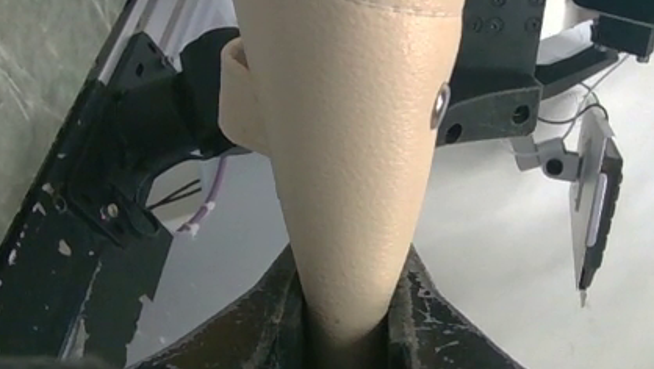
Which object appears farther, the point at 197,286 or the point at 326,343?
the point at 197,286

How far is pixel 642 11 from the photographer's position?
0.794ft

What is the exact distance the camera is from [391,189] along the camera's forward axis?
0.309ft

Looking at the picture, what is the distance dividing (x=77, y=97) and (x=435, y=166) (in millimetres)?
698

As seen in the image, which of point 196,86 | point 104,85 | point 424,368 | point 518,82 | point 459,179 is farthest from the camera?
point 459,179

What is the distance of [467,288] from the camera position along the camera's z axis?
1.279 metres

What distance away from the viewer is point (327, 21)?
0.082 metres

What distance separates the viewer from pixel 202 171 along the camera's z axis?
0.634 metres

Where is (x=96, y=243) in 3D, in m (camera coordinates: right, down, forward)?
(-0.164, 0.042, 0.500)

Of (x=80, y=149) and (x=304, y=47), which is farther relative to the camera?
(x=80, y=149)

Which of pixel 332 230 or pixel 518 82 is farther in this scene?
pixel 518 82

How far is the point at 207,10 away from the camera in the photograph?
0.751 meters

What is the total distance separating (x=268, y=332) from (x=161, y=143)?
1.501ft

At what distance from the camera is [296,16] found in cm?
8.4

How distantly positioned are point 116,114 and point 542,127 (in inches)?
23.93

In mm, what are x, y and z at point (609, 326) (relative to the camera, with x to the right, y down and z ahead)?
(577, 289, 1338)

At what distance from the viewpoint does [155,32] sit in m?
0.646

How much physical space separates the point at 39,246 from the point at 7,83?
11.2 cm

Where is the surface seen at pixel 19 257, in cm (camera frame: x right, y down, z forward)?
(-19.0, 4.5, 43.8)

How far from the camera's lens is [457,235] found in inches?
47.04

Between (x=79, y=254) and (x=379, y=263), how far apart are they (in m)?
0.424

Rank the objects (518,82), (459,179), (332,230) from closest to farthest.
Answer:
(332,230), (518,82), (459,179)

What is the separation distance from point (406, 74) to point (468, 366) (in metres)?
0.037
